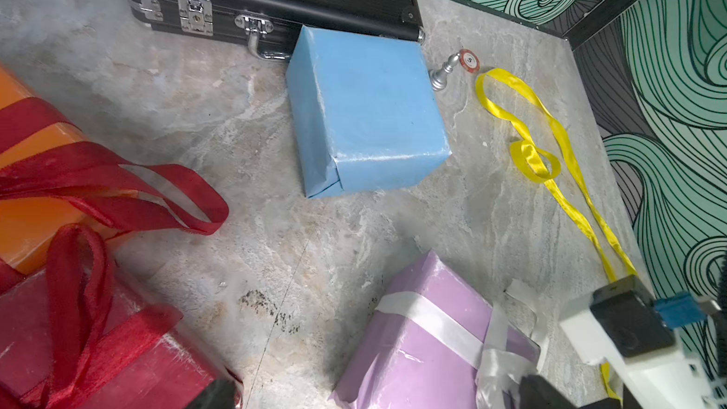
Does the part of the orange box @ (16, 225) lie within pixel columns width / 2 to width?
No
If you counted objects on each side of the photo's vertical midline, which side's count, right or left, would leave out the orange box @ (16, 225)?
Right
